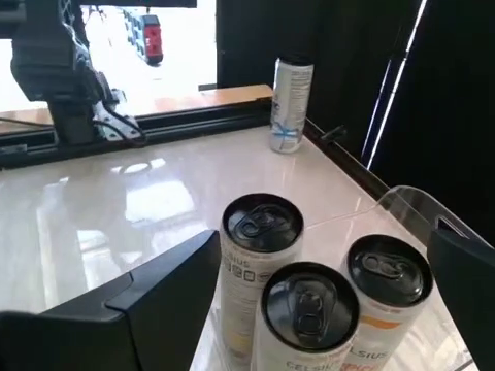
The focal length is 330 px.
The white can at pixel (294, 72) and the soda can at pixel (262, 226) differ in depth, and the closer of them is the soda can.
The white can at pixel (294, 72) and the soda can at pixel (262, 226) sit about 338 millimeters from each other.
The physical width of the white can at pixel (294, 72) comes out to 55 millimeters.
The physical length of the white can at pixel (294, 72) comes to roughly 158 millimeters.
